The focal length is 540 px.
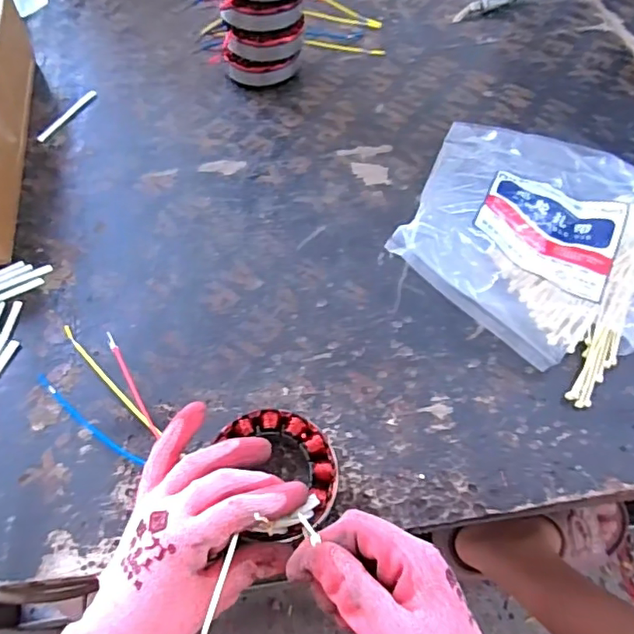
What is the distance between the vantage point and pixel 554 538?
67.6cm

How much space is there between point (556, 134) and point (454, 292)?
0.894 ft

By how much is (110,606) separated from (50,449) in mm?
139

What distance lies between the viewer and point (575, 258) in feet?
1.517

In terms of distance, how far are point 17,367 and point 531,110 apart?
1.840 feet

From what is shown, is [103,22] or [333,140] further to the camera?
[103,22]

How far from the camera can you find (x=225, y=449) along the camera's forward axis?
13.15 inches

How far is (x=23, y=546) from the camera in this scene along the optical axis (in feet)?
1.143

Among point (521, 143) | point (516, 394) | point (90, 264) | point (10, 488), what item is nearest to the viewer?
point (10, 488)

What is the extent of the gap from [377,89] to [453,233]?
0.264 metres

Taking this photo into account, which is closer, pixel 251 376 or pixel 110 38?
pixel 251 376

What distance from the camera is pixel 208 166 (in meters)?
0.533

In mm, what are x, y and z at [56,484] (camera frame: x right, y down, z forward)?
(-185, 118, 370)

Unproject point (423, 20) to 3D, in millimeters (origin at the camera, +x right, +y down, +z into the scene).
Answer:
(127, -362, 670)

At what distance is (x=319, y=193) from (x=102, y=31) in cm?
37.6

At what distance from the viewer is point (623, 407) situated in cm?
41.9

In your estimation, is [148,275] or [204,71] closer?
[148,275]

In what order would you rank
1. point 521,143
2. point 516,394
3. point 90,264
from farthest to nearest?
point 521,143 > point 90,264 > point 516,394

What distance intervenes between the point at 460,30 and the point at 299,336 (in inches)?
17.96

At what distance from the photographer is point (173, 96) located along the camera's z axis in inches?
23.31

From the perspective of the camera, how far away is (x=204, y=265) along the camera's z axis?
18.60 inches

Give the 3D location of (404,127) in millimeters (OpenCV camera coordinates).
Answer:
(89, -199, 576)

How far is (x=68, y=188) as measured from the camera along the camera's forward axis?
0.513 meters
